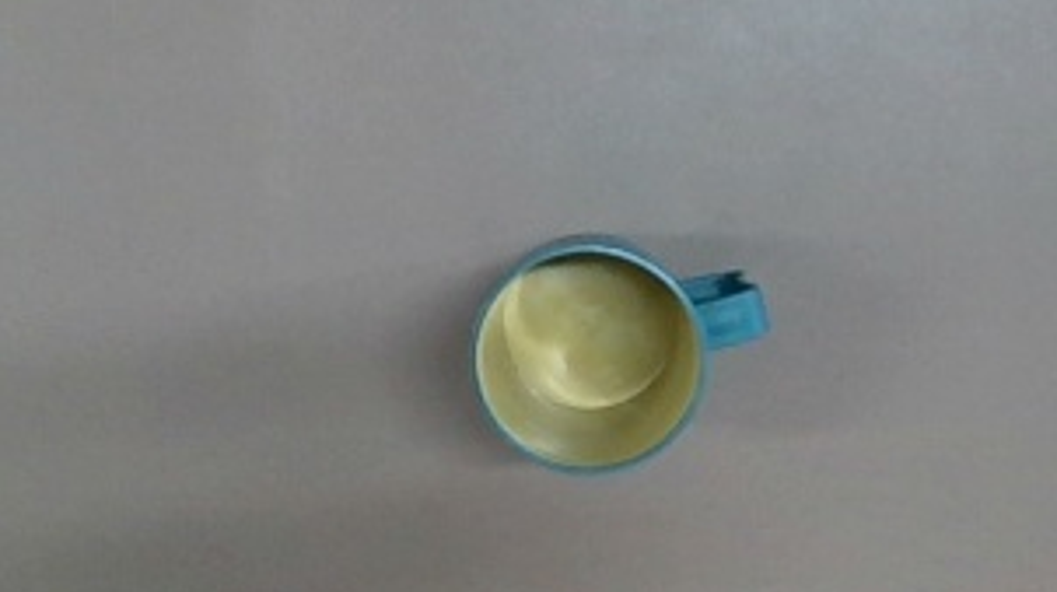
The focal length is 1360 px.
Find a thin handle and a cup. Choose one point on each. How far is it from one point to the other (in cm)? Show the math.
Thin handle: at (729, 303), depth ≈ 53.7 cm
Cup: at (589, 362), depth ≈ 55.7 cm
Offset across the image ≈ 6.1 cm
Depth offset = 55.7 - 53.7 = 2.0 cm
Distance = √(offset across the image² + depth offset²) = √(6.1² + 2.0²) = 6.4 cm
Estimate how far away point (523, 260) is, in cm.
56.0
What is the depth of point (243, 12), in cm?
55.7
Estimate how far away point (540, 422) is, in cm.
54.6
